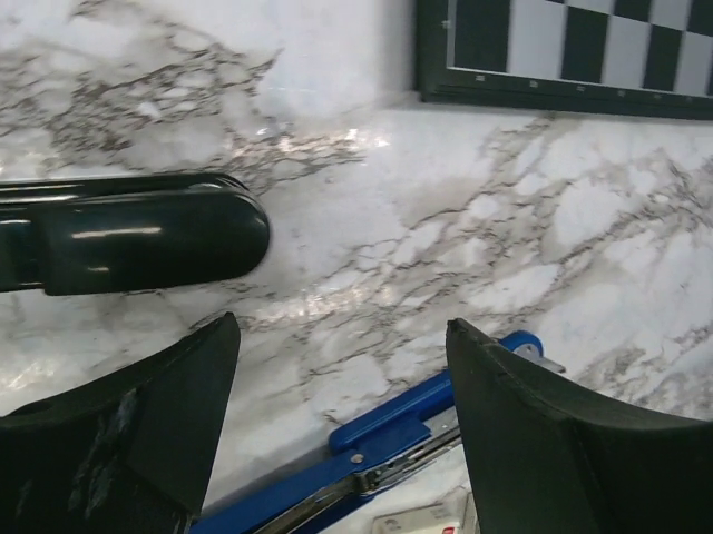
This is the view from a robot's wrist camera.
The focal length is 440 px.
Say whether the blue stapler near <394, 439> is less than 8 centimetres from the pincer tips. no
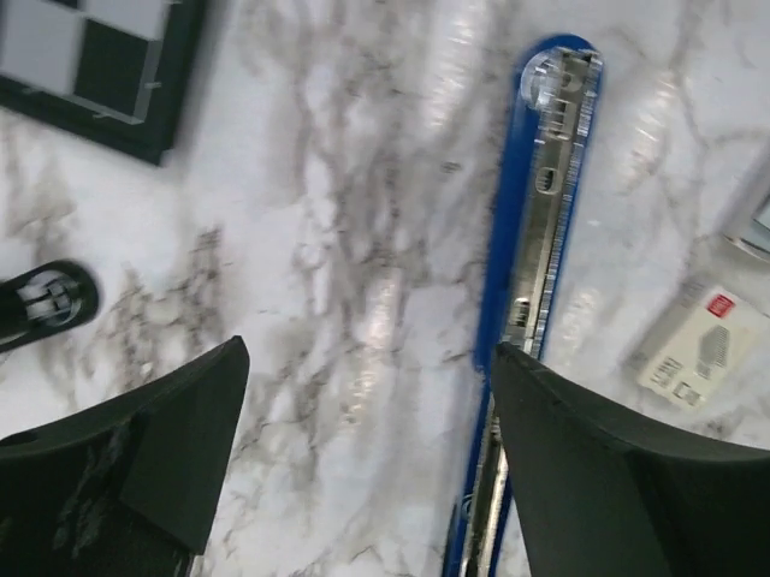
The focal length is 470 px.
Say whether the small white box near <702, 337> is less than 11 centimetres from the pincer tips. no
